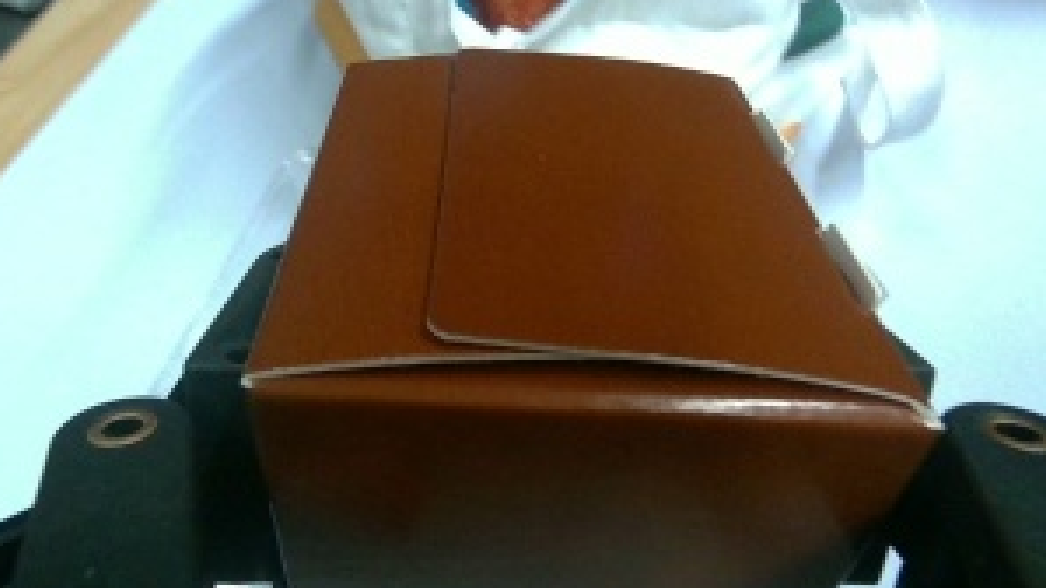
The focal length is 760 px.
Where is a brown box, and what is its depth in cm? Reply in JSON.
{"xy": [596, 425], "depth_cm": 6.5}
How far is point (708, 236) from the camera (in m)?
0.081
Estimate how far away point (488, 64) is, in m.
0.117
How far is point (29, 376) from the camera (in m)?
0.304
